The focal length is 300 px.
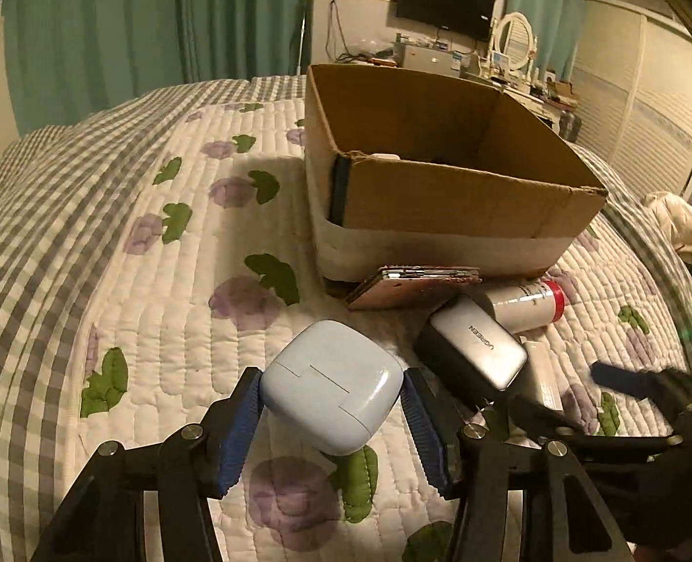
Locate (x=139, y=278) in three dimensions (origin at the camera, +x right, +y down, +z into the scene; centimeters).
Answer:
(-13.7, -0.4, 16.6)

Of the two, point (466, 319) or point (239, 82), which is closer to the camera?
point (466, 319)

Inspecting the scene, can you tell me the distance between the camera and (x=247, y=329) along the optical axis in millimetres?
160

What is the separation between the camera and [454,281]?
0.17 meters

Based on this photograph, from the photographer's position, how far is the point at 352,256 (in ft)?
0.55

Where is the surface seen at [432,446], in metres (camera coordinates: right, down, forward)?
(0.026, 0.048, 0.075)

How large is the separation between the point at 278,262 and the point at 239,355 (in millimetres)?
72

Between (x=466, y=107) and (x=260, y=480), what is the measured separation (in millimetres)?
373

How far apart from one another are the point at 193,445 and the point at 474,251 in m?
0.18

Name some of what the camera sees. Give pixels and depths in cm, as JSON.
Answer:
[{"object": "quilted bedspread", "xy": [158, 305], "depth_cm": 15.5}]

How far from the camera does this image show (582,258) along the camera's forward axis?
0.25 meters

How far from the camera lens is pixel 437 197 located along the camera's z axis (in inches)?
5.41

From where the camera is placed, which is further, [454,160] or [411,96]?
[454,160]

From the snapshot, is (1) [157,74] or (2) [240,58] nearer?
(1) [157,74]

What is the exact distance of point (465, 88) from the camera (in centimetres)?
25.5

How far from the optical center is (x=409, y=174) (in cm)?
12.6

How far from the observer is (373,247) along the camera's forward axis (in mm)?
162

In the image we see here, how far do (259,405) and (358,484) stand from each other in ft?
0.22
